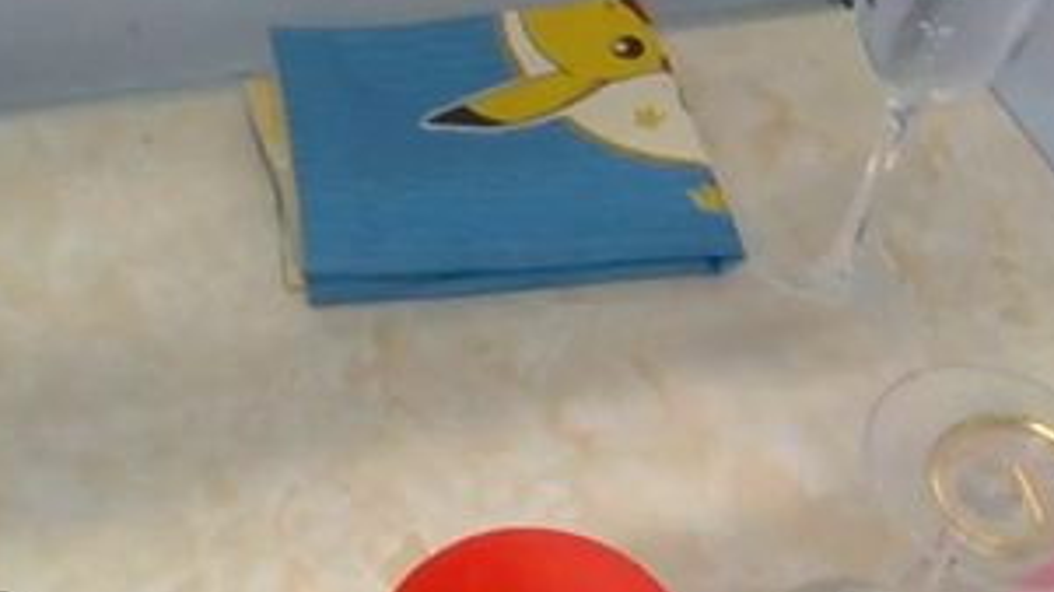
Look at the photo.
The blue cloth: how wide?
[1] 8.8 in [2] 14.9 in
[1]
